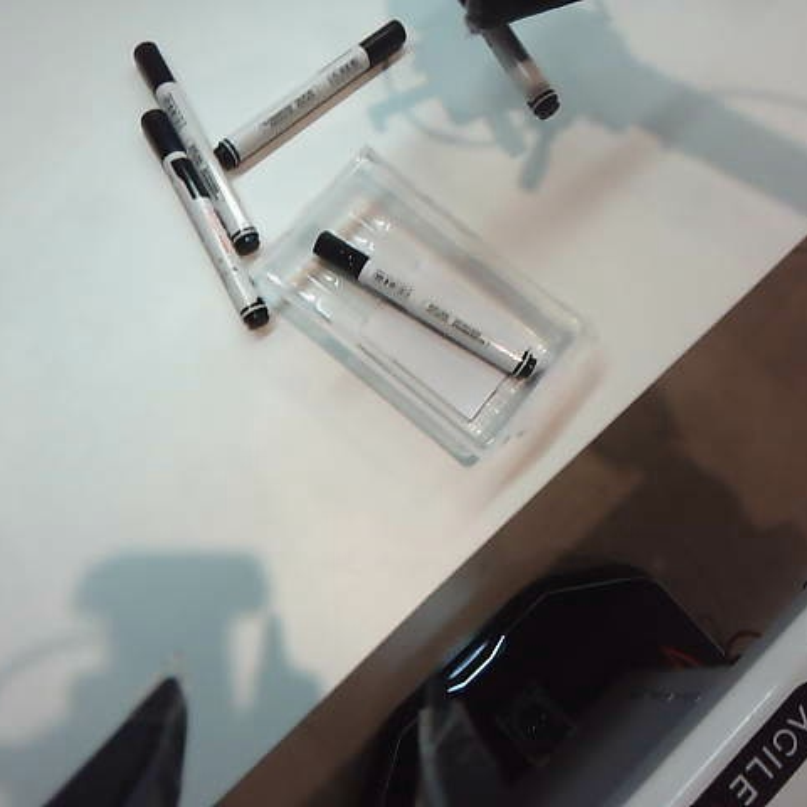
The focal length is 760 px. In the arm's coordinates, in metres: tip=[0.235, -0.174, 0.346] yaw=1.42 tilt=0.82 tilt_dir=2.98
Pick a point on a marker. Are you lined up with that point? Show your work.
Marker: pixel (187, 184)
Spot straight below the gripper: (340, 668)
Error right in the picture: about -0.099 m
Error up in the picture: about 0.264 m
Picture right, in the arm's axes = (cos(yaw), sin(yaw)) = (cos(1.42), sin(1.42)) = (0.150, 0.989)
Picture up, in the arm's axes = (-sin(yaw), cos(yaw)) = (-0.989, 0.150)
Move = error right * picture right + error up * picture up = -0.099 * (0.150, 0.989) + 0.264 * (-0.989, 0.150) = (-0.276, -0.058) m
Goal = tip + move = (0.235, -0.174) + (-0.276, -0.058) = (-0.041, -0.232) m
Distance to move = sqrt((-0.276)^2 + (-0.058)^2) = 0.282 m
Lined up (within 0.02 m)? 0.282 >= 0.02, so no
